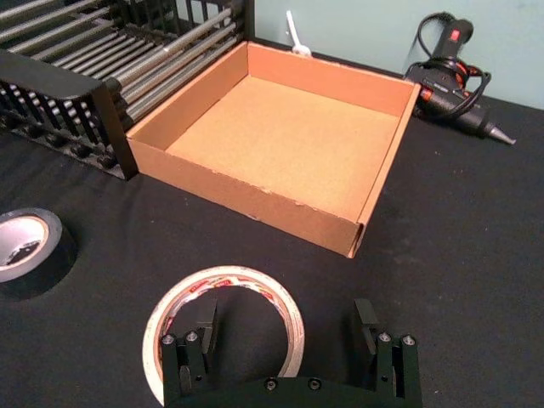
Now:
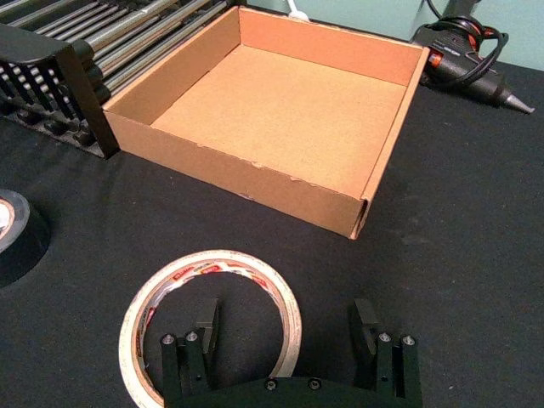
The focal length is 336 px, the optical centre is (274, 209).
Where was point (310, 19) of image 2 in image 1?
[313, 54]
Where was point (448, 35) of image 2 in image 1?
[437, 73]
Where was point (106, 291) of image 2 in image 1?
[129, 302]
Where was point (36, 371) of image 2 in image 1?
[67, 371]
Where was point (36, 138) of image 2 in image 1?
[62, 159]
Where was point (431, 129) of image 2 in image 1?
[422, 158]
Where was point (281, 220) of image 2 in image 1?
[286, 240]
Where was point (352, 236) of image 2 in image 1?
[349, 255]
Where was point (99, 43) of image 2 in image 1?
[126, 79]
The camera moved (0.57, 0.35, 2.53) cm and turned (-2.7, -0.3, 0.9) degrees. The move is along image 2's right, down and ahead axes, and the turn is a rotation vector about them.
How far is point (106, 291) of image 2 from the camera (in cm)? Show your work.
Same point in image 1: (129, 302)
Lens distortion: small
Corrected for the turn = (129, 302) rotated by (2.7, 0.3, -0.9) degrees = (134, 287)
Parallax in x = 134 - 106 = 28 px
Pixels from centre = 134 - 274 = -140 px
Depth = (focal length × move right - pixels from centre × move ahead) / parallax = (336 × 0.57 - (-140) × 2.53) / 28 = (191.52 - (-354.2)) / 28 = 545.72 / 28 = 19.5 cm
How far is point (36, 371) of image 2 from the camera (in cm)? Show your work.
Same point in image 1: (67, 371)
Lens distortion: small
Corrected for the turn = (67, 371) rotated by (2.7, 0.3, -0.9) degrees = (76, 355)
Parallax in x = 76 - 36 = 40 px
Pixels from centre = 76 - 274 = -198 px
Depth = (focal length × move right - pixels from centre × move ahead) / parallax = (336 × 0.57 - (-198) × 2.53) / 40 = (191.52 - (-500.94)) / 40 = 692.46 / 40 = 17.3 cm
